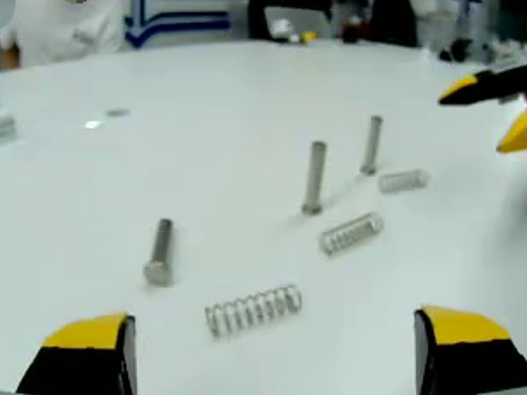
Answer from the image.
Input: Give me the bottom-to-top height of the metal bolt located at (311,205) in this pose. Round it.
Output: 0.05 metres.
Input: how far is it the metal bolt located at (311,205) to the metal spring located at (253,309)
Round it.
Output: 0.11 metres.
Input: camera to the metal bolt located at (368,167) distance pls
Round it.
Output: 0.36 metres.
